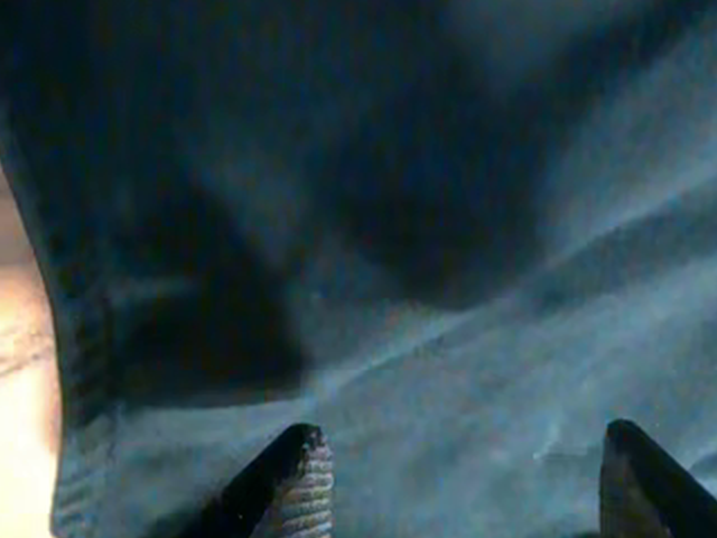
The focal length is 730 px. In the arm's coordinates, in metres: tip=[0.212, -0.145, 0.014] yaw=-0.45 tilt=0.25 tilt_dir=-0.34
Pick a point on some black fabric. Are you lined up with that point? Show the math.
Black fabric: pixel (550, 117)
Spot straight below the gripper: (409, 356)
Gap right in the picture ~ 0.022 m
Gap up in the picture ~ 0.038 m
Picture right, in the arm's axes = (cos(yaw), sin(yaw)) = (cos(-0.45), sin(-0.45)) = (0.900, -0.435)
Picture up, in the arm's axes = (-sin(yaw), cos(yaw)) = (0.435, 0.900)
Move = gap right * picture right + gap up * picture up = 0.022 * (0.900, -0.435) + 0.038 * (0.435, 0.900) = (0.036, 0.025) m
Target = tip + move = (0.212, -0.145) + (0.036, 0.025) = (0.248, -0.120) m
Length of the move = sqrt(0.036**2 + 0.025**2) = 0.044 m
Lined up (within 0.02 m)? 0.044 >= 0.02, so no
